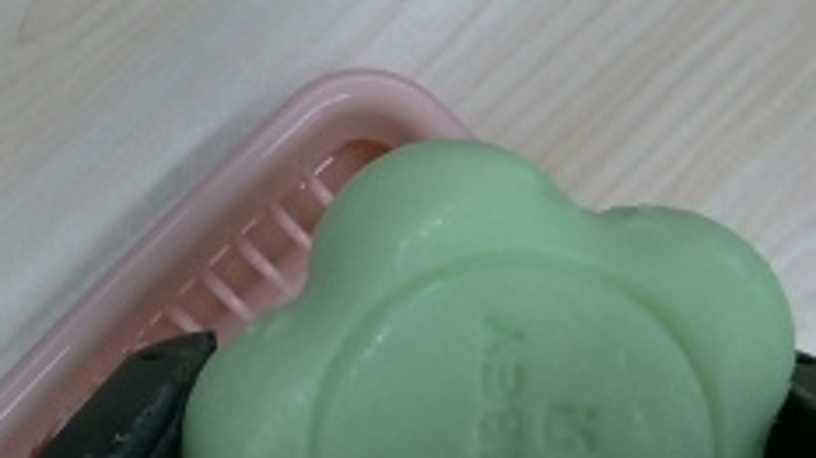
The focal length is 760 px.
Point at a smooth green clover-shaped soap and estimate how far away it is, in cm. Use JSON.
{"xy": [488, 456], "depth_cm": 7.3}
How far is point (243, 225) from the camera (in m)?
0.152
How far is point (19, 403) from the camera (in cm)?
14.0
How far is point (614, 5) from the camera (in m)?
0.186
